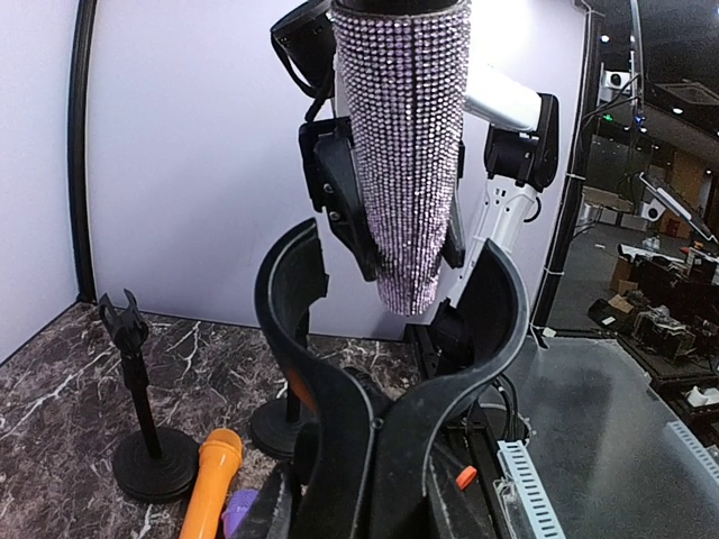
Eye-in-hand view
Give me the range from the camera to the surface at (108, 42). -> about 58.4 centimetres
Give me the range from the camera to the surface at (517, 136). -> about 44.0 centimetres
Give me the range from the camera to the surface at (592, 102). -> about 60.2 centimetres
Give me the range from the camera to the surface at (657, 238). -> about 396.1 centimetres
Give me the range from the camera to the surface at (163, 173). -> about 68.4 centimetres
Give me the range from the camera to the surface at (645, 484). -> about 37.6 centimetres
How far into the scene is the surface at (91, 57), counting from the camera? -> about 59.4 centimetres
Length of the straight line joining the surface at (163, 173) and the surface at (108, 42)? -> about 32.0 centimetres
